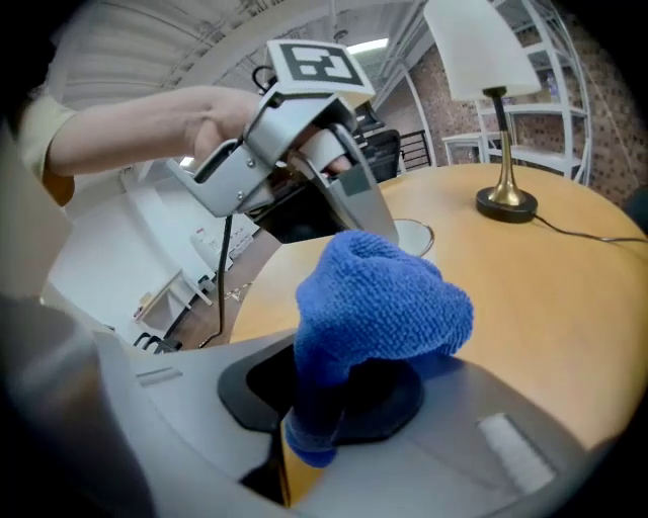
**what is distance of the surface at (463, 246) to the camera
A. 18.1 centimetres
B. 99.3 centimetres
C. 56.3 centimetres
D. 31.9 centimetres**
A

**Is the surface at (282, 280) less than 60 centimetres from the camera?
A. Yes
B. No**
A

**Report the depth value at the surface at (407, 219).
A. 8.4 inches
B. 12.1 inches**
B

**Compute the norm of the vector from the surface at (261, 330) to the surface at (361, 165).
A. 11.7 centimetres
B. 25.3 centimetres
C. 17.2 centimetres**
B

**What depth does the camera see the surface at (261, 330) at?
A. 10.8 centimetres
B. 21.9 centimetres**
B

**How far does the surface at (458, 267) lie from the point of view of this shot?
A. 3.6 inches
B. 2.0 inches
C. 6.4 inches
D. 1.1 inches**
C

